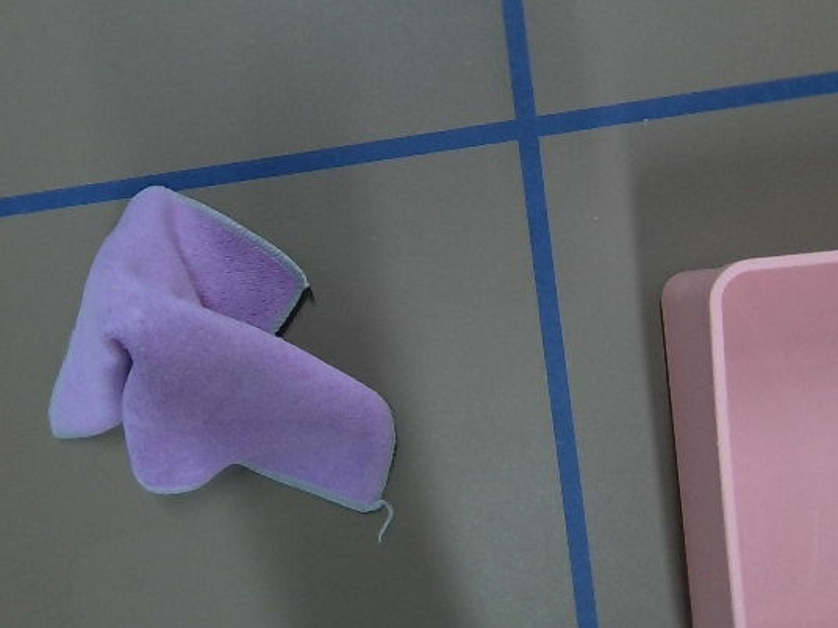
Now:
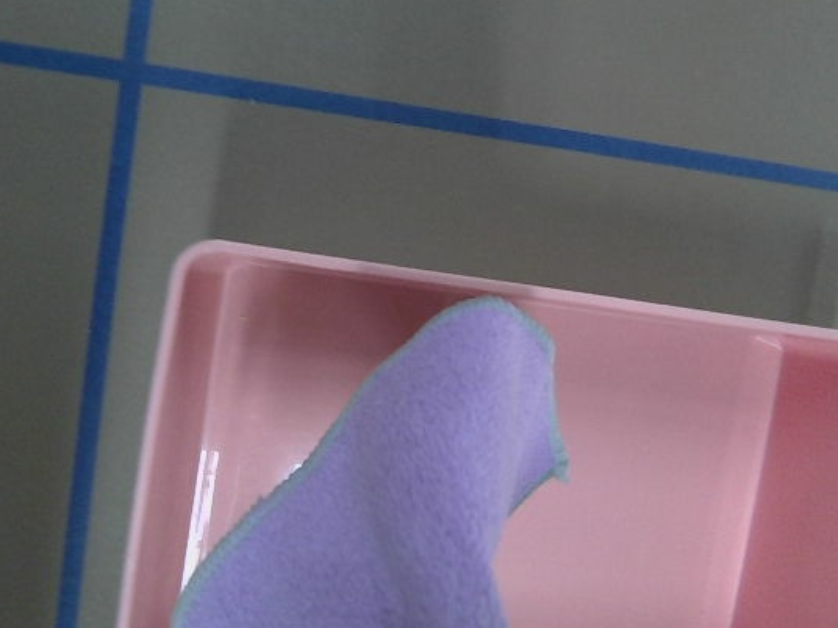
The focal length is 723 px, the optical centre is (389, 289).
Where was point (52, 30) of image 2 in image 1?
[448, 114]
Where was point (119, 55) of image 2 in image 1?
[512, 116]
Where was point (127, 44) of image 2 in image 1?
[516, 104]
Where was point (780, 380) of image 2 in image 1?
out of view
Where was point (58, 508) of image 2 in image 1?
[557, 549]
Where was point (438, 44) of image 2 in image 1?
[821, 4]
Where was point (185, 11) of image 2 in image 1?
[561, 57]
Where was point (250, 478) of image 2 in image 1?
[738, 488]
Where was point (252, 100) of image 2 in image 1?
[646, 120]
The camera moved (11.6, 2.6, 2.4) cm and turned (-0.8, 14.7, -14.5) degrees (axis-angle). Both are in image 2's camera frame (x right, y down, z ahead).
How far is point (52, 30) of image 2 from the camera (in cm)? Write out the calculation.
Same point in image 1: (448, 114)
Lens distortion: small
With the camera's turn undone = (448, 114) rotated by (0.8, -14.7, 14.5) degrees = (307, 100)
Shift in x = 307 - 52 = 255 px
Pixels from centre = 307 - 389 = -82 px
Depth = (focal length · move right - pixels from centre · move ahead) / shift = (723 · 11.6 - (-82) · 2.4) / 255 = (8386.8 - (-196.8)) / 255 = 8583.6 / 255 = 33.7 cm
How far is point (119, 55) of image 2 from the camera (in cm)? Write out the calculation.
Same point in image 1: (512, 116)
Lens distortion: small
With the camera's turn undone = (512, 116) rotated by (0.8, -14.7, 14.5) degrees = (367, 121)
Shift in x = 367 - 119 = 248 px
Pixels from centre = 367 - 389 = -22 px
Depth = (focal length · move right - pixels from centre · move ahead) / shift = (723 · 11.6 - (-22) · 2.4) / 248 = (8386.8 - (-52.8)) / 248 = 8439.6 / 248 = 34.0 cm
